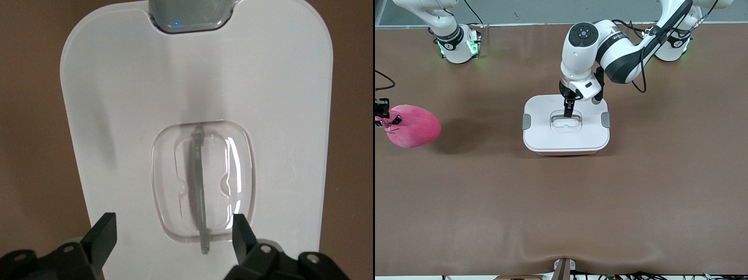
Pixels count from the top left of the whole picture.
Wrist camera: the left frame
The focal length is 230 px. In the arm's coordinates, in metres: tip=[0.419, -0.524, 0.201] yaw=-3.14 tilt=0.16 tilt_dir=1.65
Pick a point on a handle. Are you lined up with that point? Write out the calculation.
Handle: at (200, 192)
Spot straight below the gripper: (176, 194)
Offset right in the picture ≈ 0.022 m
Offset up in the picture ≈ 0.001 m
Picture right, in the arm's axes = (cos(yaw), sin(yaw)) = (cos(-3.14), sin(-3.14)) = (-1.000, -0.002)
Picture up, in the arm's axes = (-sin(yaw), cos(yaw)) = (0.002, -1.000)
Move = offset right × picture right + offset up × picture up = 0.022 × (-1.000, -0.002) + 0.001 × (0.002, -1.000) = (-0.022, -0.001) m
New position = tip + move = (0.419, -0.524) + (-0.022, -0.001) = (0.397, -0.525) m
Distance to move = √((-0.022)² + (-0.001)²) = 0.022 m
Lined up (within 0.02 m)? 0.022 ≥ 0.02, so no
